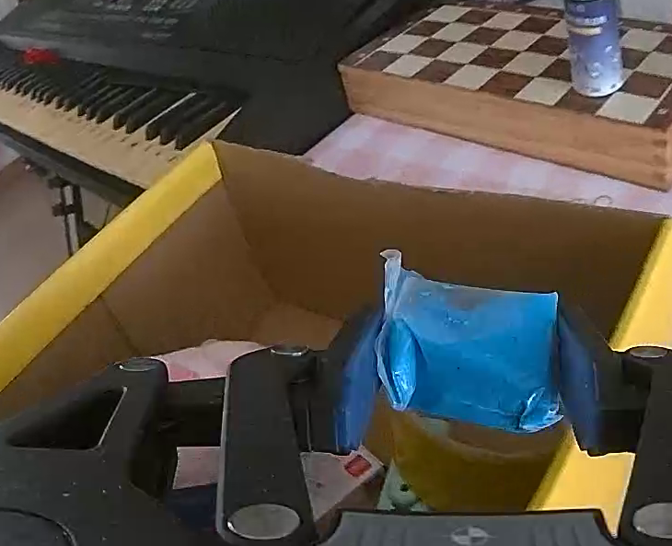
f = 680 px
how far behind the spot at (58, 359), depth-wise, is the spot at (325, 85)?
25.0 centimeters

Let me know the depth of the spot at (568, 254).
24.3 centimeters

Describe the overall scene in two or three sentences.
A black gripper holds a blue, plastic-wrapped item above an open cardboard box with yellow edges. Behind the box are an electronic keyboard and a wooden chessboard case with a can standing on it. A pink and white checked cloth lies beneath the case.

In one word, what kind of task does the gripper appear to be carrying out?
Packing

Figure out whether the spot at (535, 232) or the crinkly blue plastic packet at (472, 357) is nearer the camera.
the crinkly blue plastic packet at (472, 357)

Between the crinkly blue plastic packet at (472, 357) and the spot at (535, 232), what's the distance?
13.8 centimeters

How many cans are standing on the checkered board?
There is one can standing on the board.

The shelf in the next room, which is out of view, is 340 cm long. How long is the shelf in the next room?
The shelf in the next room is 340 cm long.

